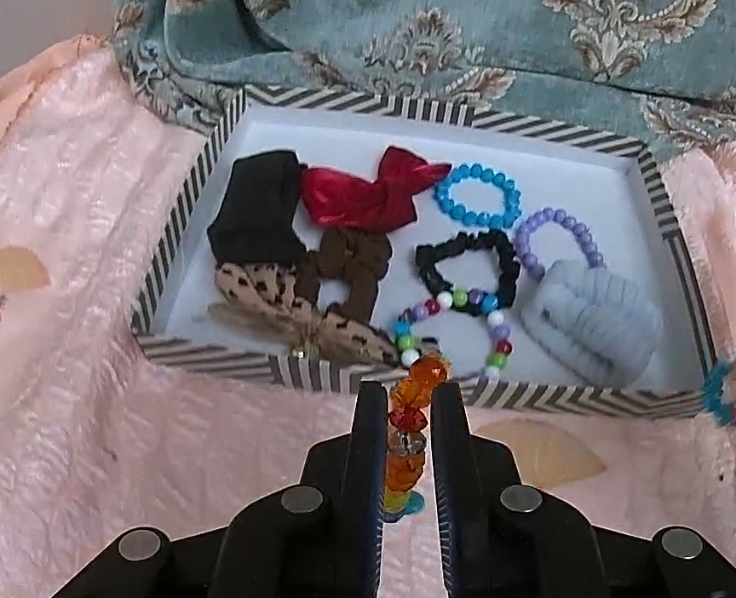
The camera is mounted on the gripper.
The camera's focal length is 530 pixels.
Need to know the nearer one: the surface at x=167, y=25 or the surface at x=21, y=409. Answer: the surface at x=21, y=409
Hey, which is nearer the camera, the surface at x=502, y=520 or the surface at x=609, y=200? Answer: the surface at x=502, y=520
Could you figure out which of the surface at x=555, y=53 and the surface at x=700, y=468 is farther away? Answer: the surface at x=555, y=53
